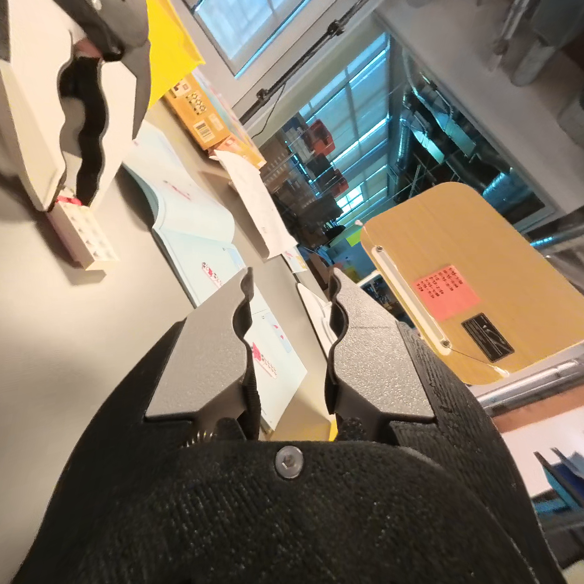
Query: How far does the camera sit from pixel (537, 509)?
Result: About 1.66 m.
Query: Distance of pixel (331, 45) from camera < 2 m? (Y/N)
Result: N.
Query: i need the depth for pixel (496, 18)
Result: About 2.31 m.
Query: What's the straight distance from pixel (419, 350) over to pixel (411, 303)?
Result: About 0.37 m.
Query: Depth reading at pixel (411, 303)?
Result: About 0.41 m.
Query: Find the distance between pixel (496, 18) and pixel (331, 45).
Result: About 1.56 m.
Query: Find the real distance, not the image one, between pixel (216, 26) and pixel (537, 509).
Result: About 4.92 m.
